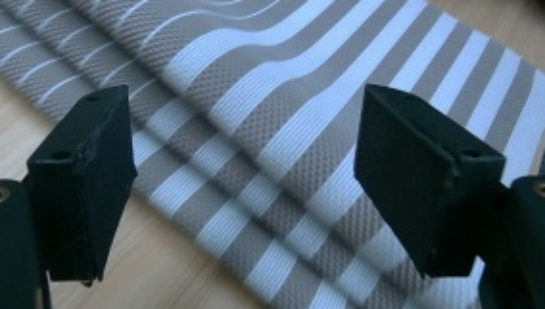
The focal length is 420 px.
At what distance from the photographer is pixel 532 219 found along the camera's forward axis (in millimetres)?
71

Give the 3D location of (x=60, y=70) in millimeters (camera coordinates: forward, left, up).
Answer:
(164, 89, 35)

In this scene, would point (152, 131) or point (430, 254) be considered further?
point (152, 131)

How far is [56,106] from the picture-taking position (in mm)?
159

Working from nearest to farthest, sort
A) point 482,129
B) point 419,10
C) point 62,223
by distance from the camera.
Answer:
point 62,223 → point 482,129 → point 419,10

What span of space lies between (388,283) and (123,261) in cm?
9.5

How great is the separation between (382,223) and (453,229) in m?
0.065

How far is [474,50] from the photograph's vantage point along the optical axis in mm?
283

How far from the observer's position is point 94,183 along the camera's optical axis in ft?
0.253

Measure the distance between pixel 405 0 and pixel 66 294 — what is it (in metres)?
0.269

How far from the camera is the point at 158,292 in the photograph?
0.493 ft

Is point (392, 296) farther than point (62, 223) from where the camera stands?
Yes

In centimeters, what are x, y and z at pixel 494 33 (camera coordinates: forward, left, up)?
(30.9, -15.5, 8.6)

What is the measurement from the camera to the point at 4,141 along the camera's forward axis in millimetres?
157

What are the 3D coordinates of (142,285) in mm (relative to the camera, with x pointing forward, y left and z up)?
(150, 47, -48)

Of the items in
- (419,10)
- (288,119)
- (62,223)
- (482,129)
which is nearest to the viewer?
(62,223)

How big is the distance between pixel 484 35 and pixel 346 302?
0.743 feet

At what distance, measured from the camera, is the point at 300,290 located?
0.501ft

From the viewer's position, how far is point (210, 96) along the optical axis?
15.1 cm

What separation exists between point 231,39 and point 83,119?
0.299 ft

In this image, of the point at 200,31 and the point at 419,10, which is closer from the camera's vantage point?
the point at 200,31

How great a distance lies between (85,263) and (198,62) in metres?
0.093

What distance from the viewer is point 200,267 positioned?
160mm
